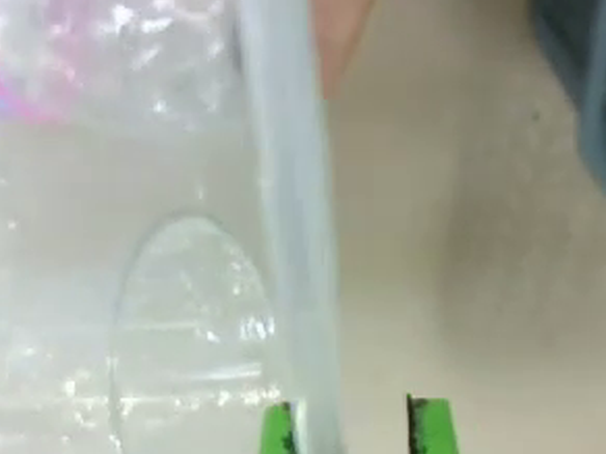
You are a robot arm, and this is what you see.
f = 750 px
> Identify the one closer to the camera: the spot at (517, 384) or the spot at (353, 102).
The spot at (353, 102)
> What's the camera depth reading for the spot at (401, 46)?
29.2 cm
> Of the spot at (600, 73) and the spot at (592, 318), which lies nearer to the camera?
The spot at (600, 73)
> How far is the spot at (592, 318) to the spot at (582, 318)?
0.5 cm
